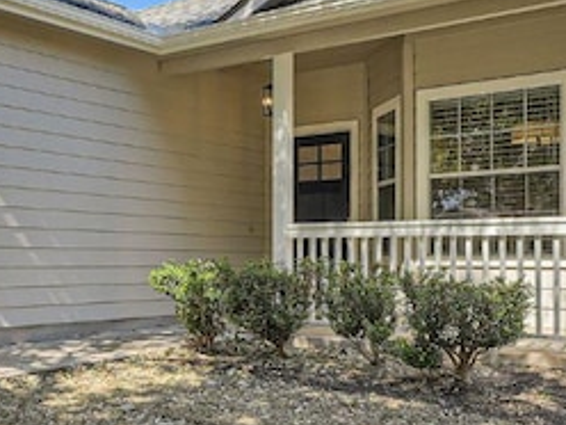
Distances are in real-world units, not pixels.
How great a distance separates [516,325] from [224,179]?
4.88 metres

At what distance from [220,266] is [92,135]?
229cm

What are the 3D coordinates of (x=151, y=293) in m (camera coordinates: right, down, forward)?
(-1.42, 0.87, 8.74)

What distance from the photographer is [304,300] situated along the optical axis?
647cm

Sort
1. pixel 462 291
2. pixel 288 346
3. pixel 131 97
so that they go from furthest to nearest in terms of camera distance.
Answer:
pixel 131 97, pixel 288 346, pixel 462 291

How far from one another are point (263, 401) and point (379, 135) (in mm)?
4455

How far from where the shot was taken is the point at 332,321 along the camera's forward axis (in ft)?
20.6

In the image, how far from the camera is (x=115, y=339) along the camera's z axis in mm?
7610

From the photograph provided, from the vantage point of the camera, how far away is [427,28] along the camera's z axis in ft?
22.6

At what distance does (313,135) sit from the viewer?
986 centimetres

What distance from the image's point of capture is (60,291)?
24.8ft

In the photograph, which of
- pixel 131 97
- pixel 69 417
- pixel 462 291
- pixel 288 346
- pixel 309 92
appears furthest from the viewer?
pixel 309 92

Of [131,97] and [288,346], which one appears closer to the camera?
[288,346]

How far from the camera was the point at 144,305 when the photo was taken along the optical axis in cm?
867

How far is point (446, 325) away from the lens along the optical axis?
5668mm

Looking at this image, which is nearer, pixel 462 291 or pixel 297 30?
pixel 462 291

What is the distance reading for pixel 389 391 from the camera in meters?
5.69

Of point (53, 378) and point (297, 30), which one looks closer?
point (53, 378)

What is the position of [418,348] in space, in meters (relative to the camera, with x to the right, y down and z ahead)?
(0.88, 0.90, 5.76)

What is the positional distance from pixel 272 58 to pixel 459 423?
3930mm

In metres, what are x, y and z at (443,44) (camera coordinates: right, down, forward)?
(1.52, -1.64, 8.16)

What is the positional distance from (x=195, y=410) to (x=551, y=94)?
14.8 ft

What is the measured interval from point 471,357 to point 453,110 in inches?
123
